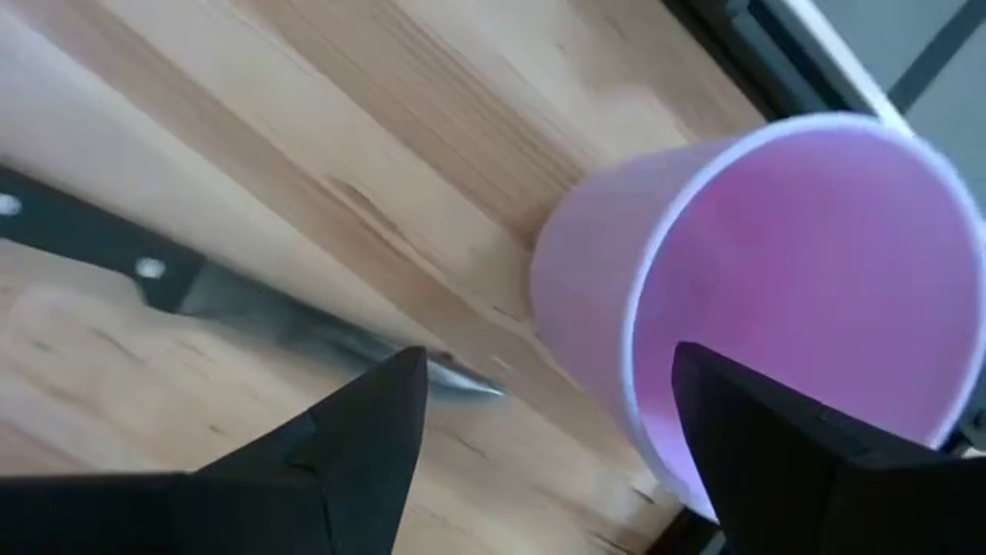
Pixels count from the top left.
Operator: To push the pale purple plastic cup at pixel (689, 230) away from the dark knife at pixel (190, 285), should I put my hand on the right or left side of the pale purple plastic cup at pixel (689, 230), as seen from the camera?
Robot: left
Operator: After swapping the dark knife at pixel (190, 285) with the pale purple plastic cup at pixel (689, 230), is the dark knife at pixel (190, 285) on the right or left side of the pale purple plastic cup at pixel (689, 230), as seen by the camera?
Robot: right
